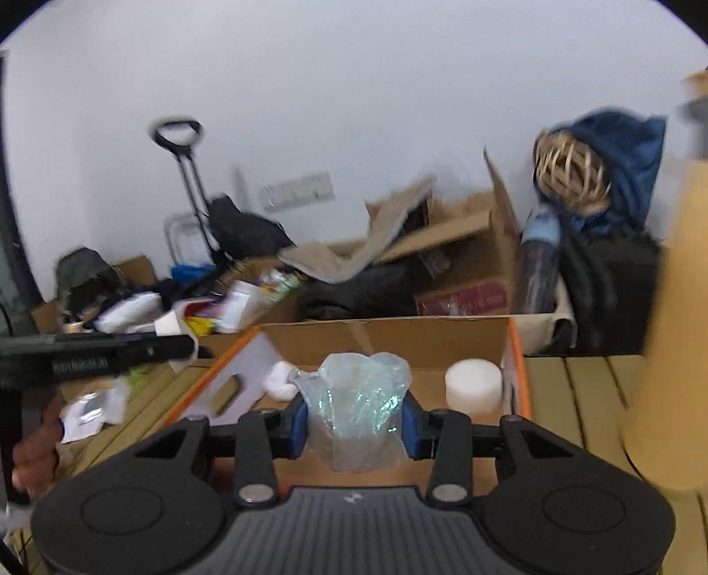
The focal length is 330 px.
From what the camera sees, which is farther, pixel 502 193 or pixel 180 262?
pixel 180 262

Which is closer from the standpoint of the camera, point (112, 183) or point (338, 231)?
point (338, 231)

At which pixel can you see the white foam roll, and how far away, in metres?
[474,385], 0.304 metres

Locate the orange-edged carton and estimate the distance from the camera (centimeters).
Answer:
[513, 350], 28.2 centimeters

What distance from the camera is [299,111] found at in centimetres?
82.3

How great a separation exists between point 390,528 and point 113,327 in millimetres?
620

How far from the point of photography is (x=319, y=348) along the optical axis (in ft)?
1.406

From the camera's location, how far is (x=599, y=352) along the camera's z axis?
13.01 inches

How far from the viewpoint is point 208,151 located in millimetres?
964

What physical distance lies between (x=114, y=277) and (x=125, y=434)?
1240mm

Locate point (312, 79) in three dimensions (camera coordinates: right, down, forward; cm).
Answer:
(-12.1, -69.2, 75.9)

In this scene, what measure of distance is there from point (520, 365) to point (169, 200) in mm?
1335

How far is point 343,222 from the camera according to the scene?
38.15 inches

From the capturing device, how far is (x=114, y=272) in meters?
1.256

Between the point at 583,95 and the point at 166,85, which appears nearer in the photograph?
the point at 583,95

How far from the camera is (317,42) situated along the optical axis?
69.1 centimetres

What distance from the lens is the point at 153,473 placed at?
0.055 m

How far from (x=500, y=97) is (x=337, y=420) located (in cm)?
88.4

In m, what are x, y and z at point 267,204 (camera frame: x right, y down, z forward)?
(-0.288, -0.379, 1.011)
